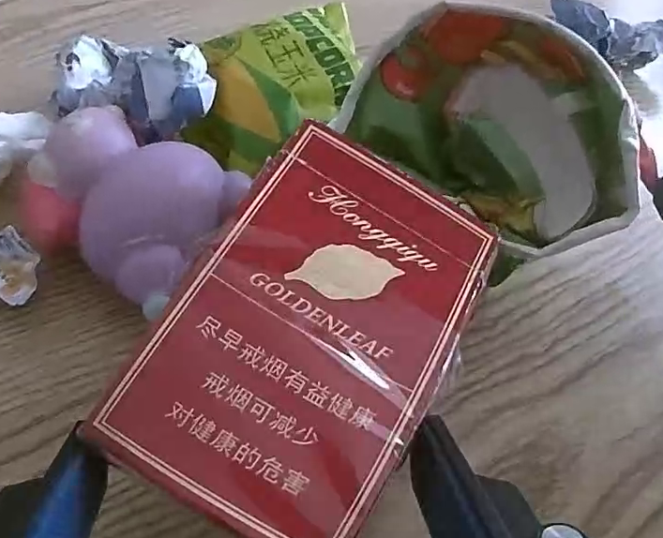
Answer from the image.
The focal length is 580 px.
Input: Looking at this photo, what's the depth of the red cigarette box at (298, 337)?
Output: Looks like 11.2 centimetres.
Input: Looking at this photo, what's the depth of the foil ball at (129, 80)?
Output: Looks like 17.9 centimetres.
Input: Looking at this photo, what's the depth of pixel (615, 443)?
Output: Looks like 16.7 centimetres.
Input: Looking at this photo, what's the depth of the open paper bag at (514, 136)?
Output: Looks like 15.7 centimetres.
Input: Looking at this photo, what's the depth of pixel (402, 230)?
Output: Looks like 12.9 centimetres.
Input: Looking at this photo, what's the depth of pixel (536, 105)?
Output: Looks like 15.0 centimetres.
